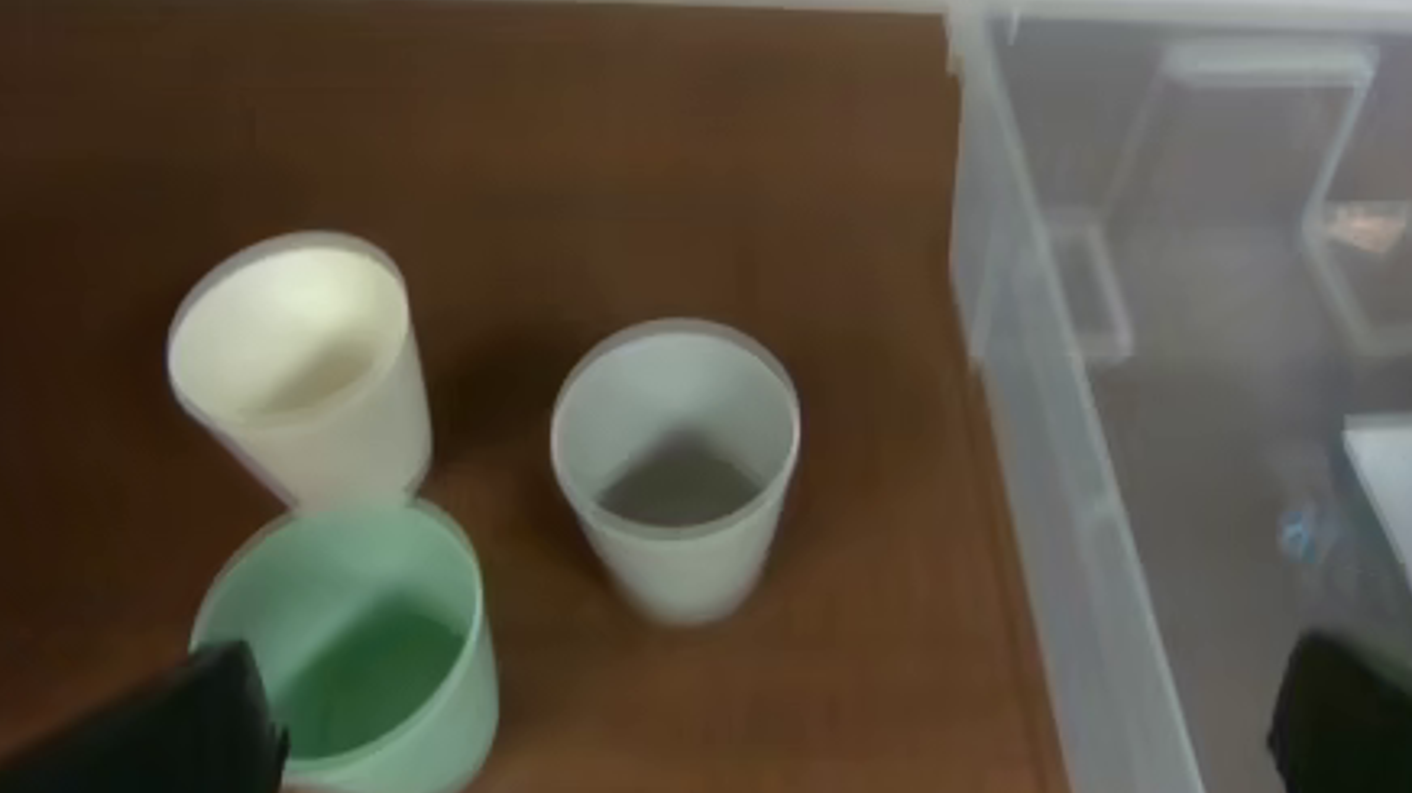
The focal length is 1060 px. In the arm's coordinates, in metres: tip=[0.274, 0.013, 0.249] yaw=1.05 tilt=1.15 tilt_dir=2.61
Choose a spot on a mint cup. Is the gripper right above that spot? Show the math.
Mint cup: at (348, 590)
Going straight down, the gripper lands: below the image
Gap right in the image ~ -0.131 m
Gap up in the image ~ 0.110 m
Image right, in the arm's axes = (cos(yaw), sin(yaw)) = (cos(1.05), sin(1.05)) = (0.498, 0.867)
Image up, in the arm's axes = (-sin(yaw), cos(yaw)) = (-0.867, 0.498)
Move = gap right * image right + gap up * image up = -0.131 * (0.498, 0.867) + 0.110 * (-0.867, 0.498) = (-0.161, -0.059) m
Goal = tip + move = (0.274, 0.013) + (-0.161, -0.059) = (0.113, -0.046) m
Distance to move = sqrt((-0.161)**2 + (-0.059)**2) = 0.171 m
Lined up (within 0.02 m)? 0.171 >= 0.02, so no
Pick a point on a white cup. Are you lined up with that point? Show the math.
White cup: at (289, 347)
Going straight down, the gripper lands: below the image
Gap right in the image ~ -0.177 m
Gap up in the image ~ 0.204 m
Image right, in the arm's axes = (cos(yaw), sin(yaw)) = (cos(1.05), sin(1.05)) = (0.498, 0.867)
Image up, in the arm's axes = (-sin(yaw), cos(yaw)) = (-0.867, 0.498)
Move = gap right * image right + gap up * image up = -0.177 * (0.498, 0.867) + 0.204 * (-0.867, 0.498) = (-0.265, -0.052) m
Goal = tip + move = (0.274, 0.013) + (-0.265, -0.052) = (0.009, -0.039) m
Distance to move = sqrt((-0.265)**2 + (-0.052)**2) = 0.270 m
Lined up (within 0.02 m)? 0.270 >= 0.02, so no
